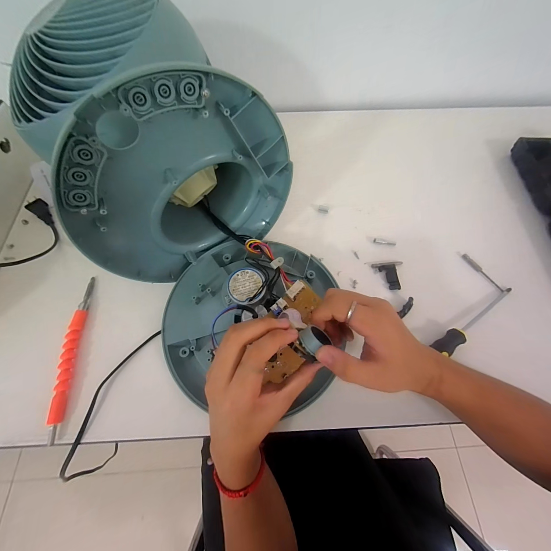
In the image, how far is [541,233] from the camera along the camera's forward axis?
1.325 feet

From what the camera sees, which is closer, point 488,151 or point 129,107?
point 129,107

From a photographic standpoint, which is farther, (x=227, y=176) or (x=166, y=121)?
(x=227, y=176)

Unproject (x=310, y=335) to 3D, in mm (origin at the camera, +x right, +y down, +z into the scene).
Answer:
(33, 57, 234)

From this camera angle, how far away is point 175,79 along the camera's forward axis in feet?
0.635

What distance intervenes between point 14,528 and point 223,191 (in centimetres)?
120.5

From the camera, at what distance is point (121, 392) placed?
319 millimetres

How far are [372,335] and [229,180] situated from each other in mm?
297

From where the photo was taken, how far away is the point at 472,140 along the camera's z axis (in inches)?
18.75

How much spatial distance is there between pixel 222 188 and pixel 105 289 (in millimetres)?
232

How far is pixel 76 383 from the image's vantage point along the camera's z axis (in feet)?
1.028

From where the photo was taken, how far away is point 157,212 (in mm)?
291

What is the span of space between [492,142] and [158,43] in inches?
22.30

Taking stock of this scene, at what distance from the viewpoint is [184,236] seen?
14.66 inches

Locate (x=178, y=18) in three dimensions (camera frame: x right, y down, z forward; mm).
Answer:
(-109, -287, 275)

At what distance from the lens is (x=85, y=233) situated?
24.0 cm

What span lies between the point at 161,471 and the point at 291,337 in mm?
921

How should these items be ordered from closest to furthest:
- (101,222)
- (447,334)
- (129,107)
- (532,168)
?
(129,107), (101,222), (447,334), (532,168)

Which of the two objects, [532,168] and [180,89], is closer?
[180,89]

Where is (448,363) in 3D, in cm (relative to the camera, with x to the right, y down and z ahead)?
(17.9, 9.1, 25.5)

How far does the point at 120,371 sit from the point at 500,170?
710 mm

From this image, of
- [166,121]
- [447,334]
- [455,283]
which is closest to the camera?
[166,121]

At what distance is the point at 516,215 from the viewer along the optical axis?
0.426 m
